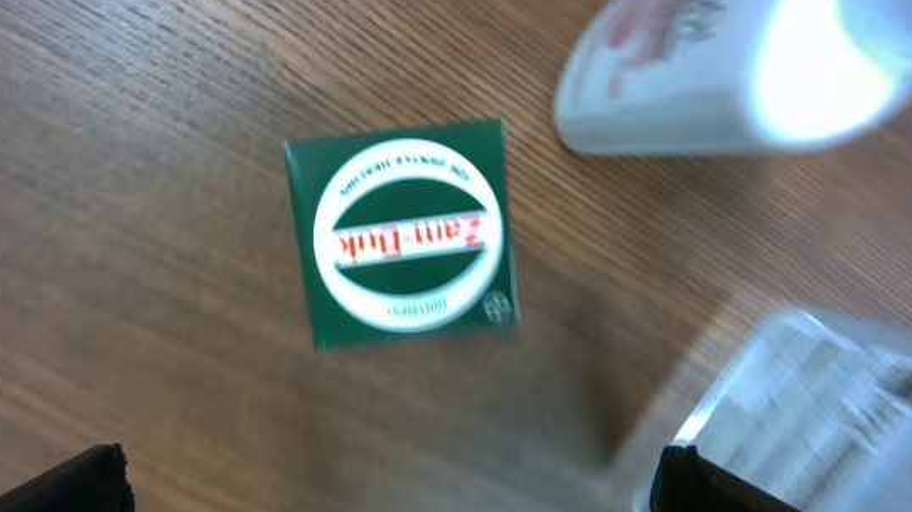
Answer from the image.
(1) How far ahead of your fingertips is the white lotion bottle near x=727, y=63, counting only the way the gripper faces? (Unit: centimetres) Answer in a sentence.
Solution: The remaining forward travel before the fingers are even with the white lotion bottle near x=727, y=63 is 3.4 centimeters.
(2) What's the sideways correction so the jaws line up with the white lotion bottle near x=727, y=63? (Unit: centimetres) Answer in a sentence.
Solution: The TCP must translate sideways to align with the white lotion bottle near x=727, y=63, by 6.0 centimeters to the right.
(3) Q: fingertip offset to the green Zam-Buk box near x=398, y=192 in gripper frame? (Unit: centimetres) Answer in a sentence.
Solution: To touch the green Zam-Buk box near x=398, y=192, the robot must shift its gripper 0.1 centimeters to the right, 2.5 centimeters up and 8.3 centimeters forward.
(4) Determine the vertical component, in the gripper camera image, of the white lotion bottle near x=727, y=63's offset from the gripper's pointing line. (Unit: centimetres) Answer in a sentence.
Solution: The end-effector-frame vertical offset from the gripper line to the white lotion bottle near x=727, y=63 comes out to 6.5 centimeters up.
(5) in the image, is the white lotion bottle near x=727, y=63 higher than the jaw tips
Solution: Yes.
